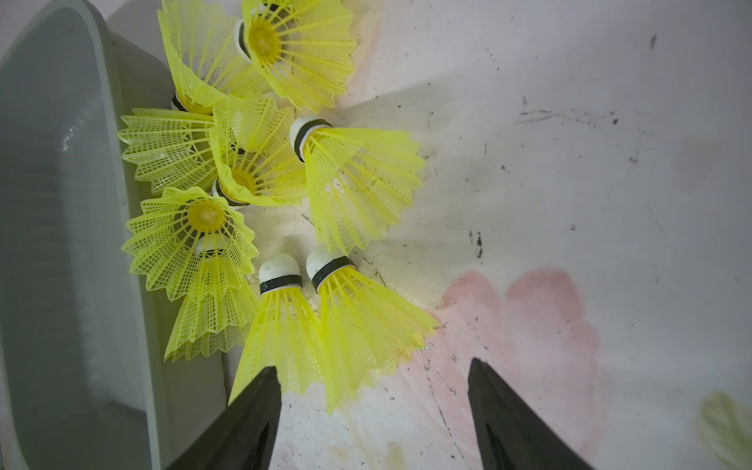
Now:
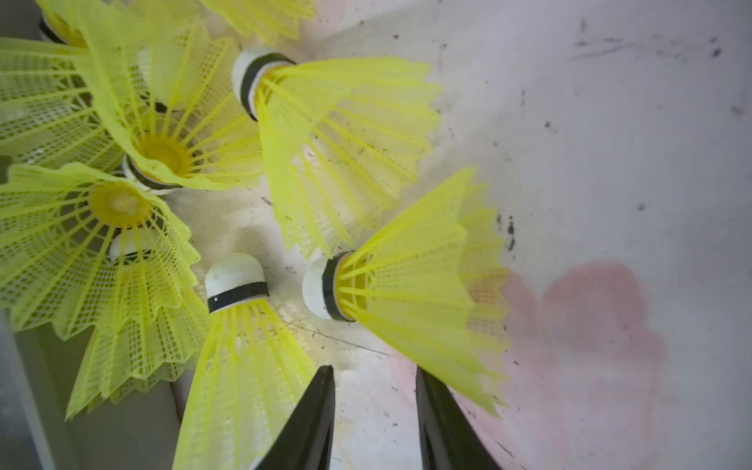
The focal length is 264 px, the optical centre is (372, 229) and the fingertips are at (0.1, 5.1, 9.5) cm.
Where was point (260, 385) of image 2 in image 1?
[293, 345]
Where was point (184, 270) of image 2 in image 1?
[246, 262]
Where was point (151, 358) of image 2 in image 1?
[221, 321]
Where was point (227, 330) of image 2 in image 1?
[272, 306]
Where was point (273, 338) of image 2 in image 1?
[303, 315]
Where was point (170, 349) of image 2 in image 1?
[232, 317]
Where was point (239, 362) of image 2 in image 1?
[279, 328]
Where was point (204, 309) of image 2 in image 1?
[257, 292]
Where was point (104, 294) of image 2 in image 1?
[193, 275]
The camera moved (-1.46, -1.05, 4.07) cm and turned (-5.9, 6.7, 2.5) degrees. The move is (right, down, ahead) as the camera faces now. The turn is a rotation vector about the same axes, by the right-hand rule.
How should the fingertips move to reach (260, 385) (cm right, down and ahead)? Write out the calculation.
In image 1: (293, 345)
Lens distortion: small
With the camera's turn undone = (293, 345) rotated by (5.9, -6.7, -2.5) degrees = (267, 322)
Shift in y = 322 - 385 = -63 px
Pixels from centre = 322 - 229 = 93 px
Depth = (focal length * move down - pixels from centre * move ahead) / shift = (264 * (-1.05) - 93 * 4.07) / (-63) = (-277.2 - 378.51) / (-63) = -655.71 / (-63) = 10.4 cm
Right of the camera: about -4.4 cm
Down from the camera: about 5.7 cm
From the fingertips = (right, down, depth) - fingertips = (-4.4, 5.7, 10.4) - (0.1, 5.1, 9.5) = (-4.5, 0.6, 0.9) cm
Would closing now pinch that exact spot? maybe
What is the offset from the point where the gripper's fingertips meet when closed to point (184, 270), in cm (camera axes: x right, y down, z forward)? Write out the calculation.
In image 1: (246, 262)
Lens distortion: small
With the camera's turn undone = (246, 262) rotated by (5.9, -6.7, -2.5) degrees = (208, 242)
Shift in y = 242 - 270 = -28 px
Pixels from centre = 242 - 229 = 13 px
Depth = (focal length * move down - pixels from centre * move ahead) / shift = (264 * (-1.05) - 13 * 4.07) / (-28) = (-277.2 - 52.91) / (-28) = -330.11 / (-28) = 11.8 cm
Right of the camera = (x - centre x) * depth / focal length = (184 - 372) * 11.8 / 264 = -8.4 cm
Down from the camera = (y - centre y) * depth / focal length = (270 - 229) * 11.8 / 264 = 1.8 cm
From the fingertips = (right, down, depth) - fingertips = (-8.4, 1.8, 11.8) - (0.1, 5.1, 9.5) = (-8.5, -3.3, 2.3) cm
Would closing now pinch that exact spot? no
